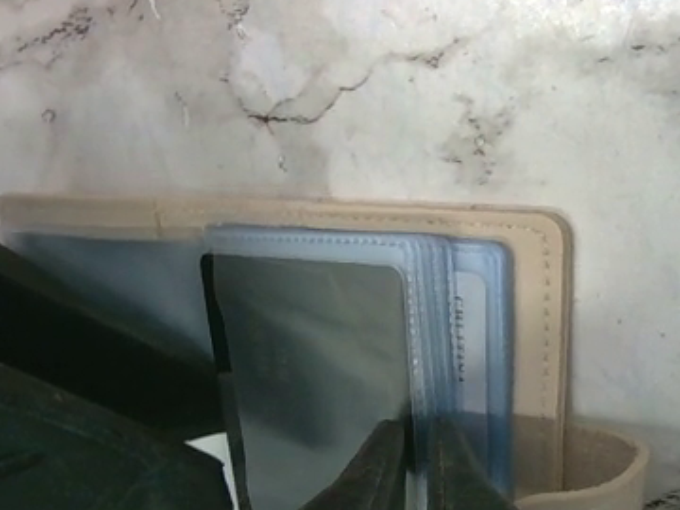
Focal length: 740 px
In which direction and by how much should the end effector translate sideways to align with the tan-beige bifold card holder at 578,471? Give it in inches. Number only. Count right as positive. +1.2
